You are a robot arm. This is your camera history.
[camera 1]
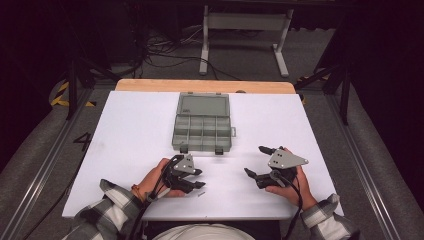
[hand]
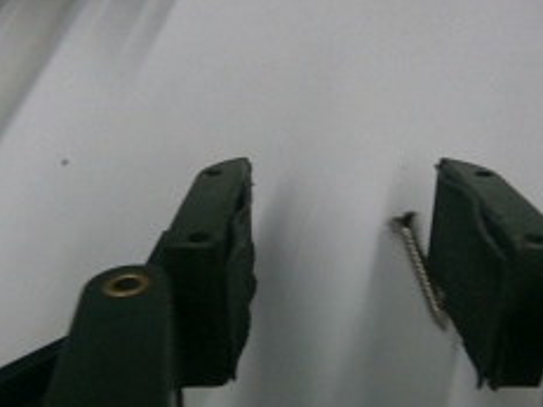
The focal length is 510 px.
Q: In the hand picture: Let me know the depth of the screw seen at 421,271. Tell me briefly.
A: Roughly 4 inches.
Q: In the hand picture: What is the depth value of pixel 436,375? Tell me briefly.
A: 4 inches.
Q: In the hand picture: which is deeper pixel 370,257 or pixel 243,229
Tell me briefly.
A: Pixel 370,257, I'd say.
